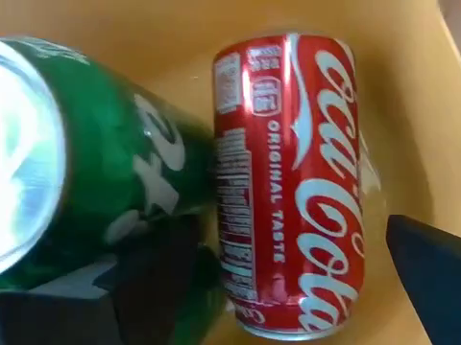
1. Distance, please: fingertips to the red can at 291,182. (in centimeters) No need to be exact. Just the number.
2
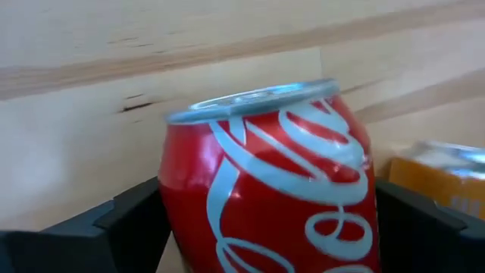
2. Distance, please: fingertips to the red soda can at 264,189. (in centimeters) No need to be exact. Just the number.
5
